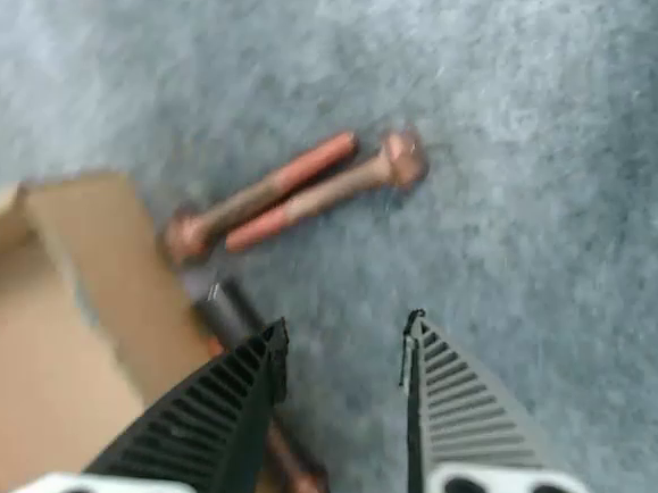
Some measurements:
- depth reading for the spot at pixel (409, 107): 163 mm
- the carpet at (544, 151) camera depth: 156 mm
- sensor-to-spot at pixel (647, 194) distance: 152 mm
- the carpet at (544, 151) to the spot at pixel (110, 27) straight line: 152 mm
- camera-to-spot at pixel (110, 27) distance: 182 mm
